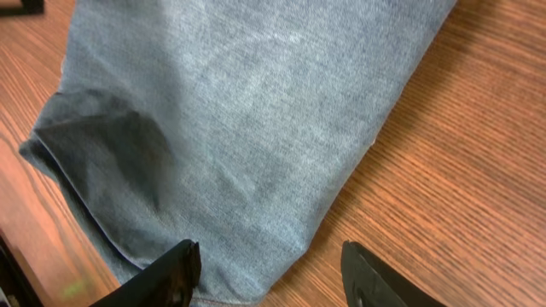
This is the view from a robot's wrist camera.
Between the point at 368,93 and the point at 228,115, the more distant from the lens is the point at 228,115.
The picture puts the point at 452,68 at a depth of 149 mm.
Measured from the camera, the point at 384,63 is 146 mm away.
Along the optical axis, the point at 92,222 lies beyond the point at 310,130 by 85 mm.
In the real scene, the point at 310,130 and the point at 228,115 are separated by 63 mm, point to point.
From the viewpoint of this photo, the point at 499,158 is 141 mm away.
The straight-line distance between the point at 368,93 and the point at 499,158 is 74 mm.
